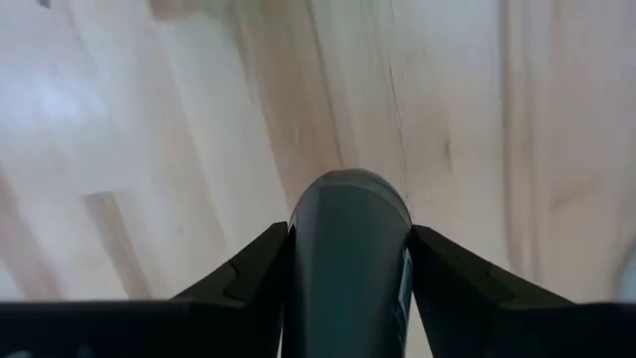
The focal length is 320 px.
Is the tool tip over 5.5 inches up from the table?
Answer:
no
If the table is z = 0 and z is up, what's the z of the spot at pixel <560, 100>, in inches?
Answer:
0.0
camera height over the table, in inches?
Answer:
6.3
